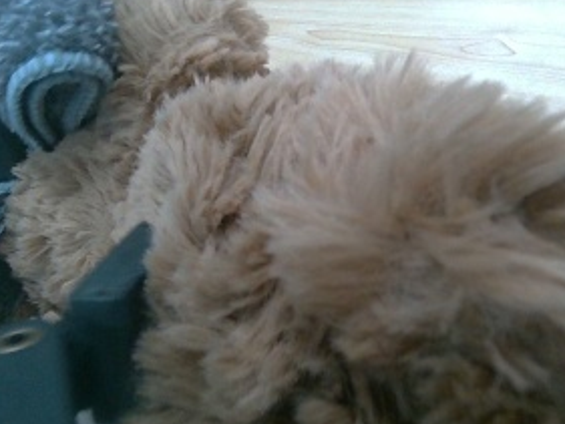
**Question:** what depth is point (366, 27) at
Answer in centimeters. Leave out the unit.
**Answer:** 30.5

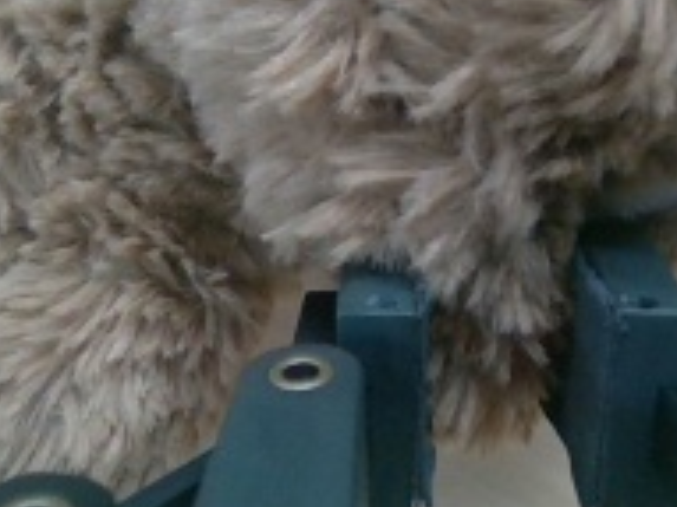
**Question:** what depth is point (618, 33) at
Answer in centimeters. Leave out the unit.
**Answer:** 7.1

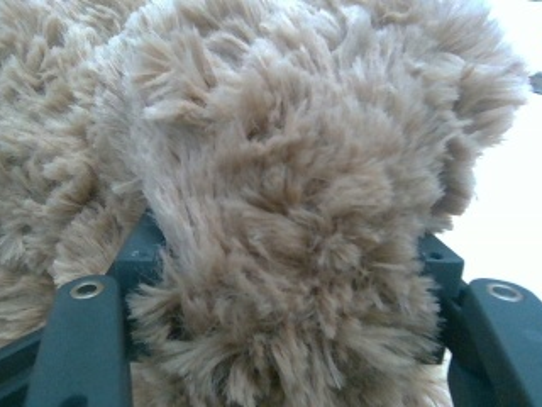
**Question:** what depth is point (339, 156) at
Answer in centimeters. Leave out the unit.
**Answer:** 7.3

